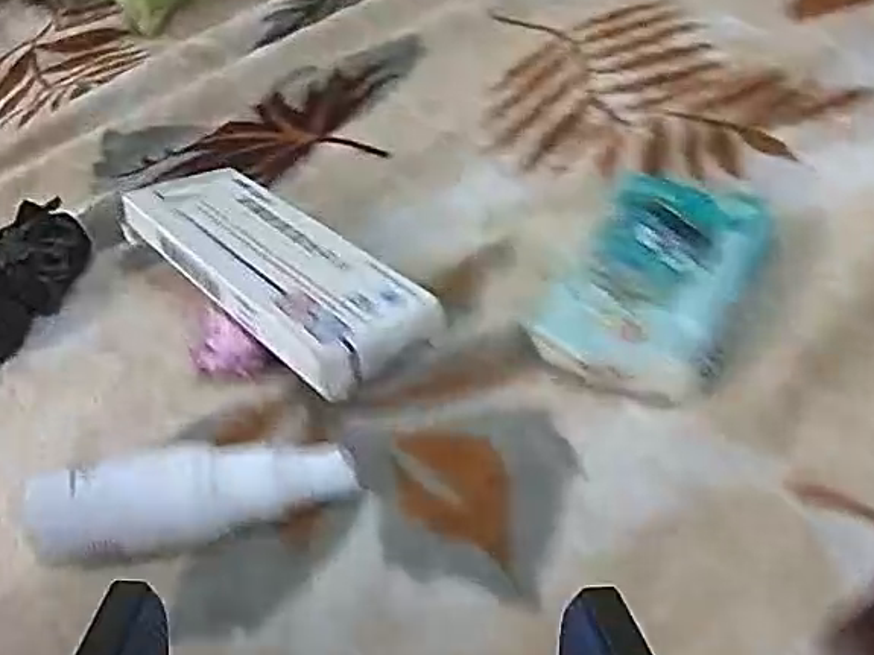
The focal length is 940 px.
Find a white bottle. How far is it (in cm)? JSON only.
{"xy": [180, 494], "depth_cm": 26.4}
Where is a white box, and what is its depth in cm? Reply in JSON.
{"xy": [286, 281], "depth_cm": 29.1}
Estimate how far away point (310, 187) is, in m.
0.375
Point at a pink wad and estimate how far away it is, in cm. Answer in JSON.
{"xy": [225, 350], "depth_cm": 30.2}
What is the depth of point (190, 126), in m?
0.433
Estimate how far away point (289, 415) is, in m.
0.295
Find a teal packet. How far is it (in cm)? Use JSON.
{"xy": [658, 281], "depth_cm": 26.1}
